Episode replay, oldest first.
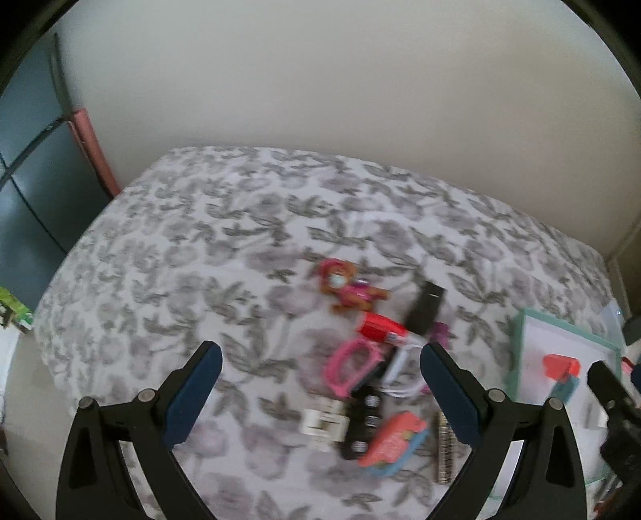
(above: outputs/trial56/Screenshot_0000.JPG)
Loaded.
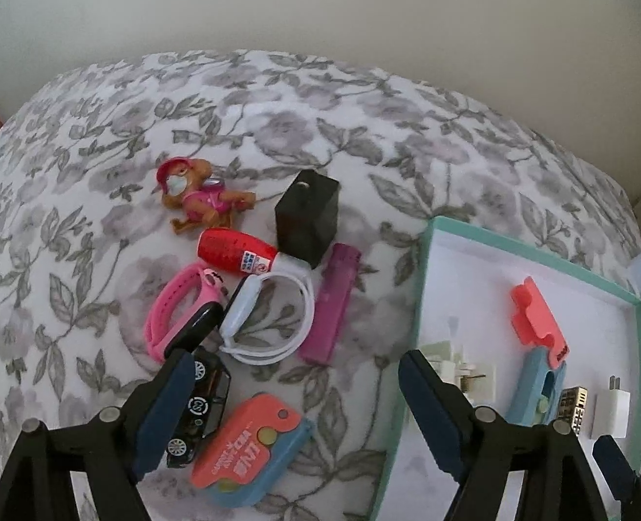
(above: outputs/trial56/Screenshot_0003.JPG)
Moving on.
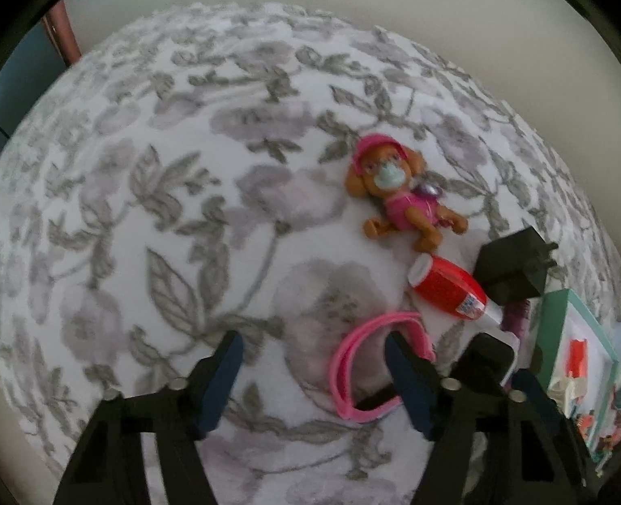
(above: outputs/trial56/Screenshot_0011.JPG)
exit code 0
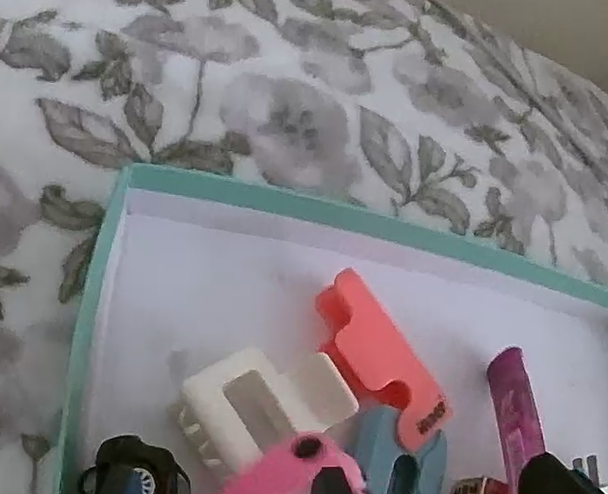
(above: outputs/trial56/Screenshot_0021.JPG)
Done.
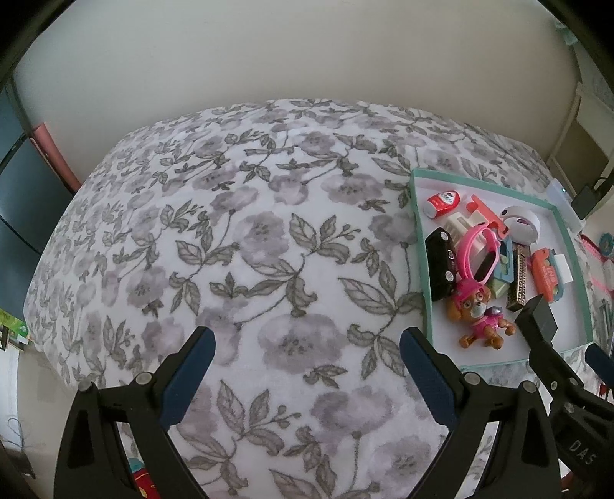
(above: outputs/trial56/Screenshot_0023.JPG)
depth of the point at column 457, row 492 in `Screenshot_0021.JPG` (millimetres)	191
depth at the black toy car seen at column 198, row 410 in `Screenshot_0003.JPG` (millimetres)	131
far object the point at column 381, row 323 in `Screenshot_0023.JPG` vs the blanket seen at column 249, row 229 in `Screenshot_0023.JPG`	blanket seen at column 249, row 229 in `Screenshot_0023.JPG`
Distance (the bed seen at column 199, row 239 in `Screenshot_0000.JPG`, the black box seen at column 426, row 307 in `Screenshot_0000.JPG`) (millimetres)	340
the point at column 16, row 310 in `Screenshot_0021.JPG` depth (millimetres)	170
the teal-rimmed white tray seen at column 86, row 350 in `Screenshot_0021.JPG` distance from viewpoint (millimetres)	153
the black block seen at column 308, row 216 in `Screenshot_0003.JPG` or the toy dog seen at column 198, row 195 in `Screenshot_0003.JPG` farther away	toy dog
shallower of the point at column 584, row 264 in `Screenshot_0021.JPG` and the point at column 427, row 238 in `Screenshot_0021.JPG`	point at column 427, row 238 in `Screenshot_0021.JPG`
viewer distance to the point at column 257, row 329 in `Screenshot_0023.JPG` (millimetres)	214
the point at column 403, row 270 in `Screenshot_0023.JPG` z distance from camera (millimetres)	227
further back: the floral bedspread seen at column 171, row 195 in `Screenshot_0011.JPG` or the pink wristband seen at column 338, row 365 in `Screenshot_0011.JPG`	floral bedspread
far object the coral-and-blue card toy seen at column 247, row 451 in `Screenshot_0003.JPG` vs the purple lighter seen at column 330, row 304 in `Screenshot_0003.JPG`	purple lighter
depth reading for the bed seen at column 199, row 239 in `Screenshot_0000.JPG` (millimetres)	362
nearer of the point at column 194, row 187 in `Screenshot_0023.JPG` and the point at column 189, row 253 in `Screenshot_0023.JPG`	point at column 189, row 253 in `Screenshot_0023.JPG`
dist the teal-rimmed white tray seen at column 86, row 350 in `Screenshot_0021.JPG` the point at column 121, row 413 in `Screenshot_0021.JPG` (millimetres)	29
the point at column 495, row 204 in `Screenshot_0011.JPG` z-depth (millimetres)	165
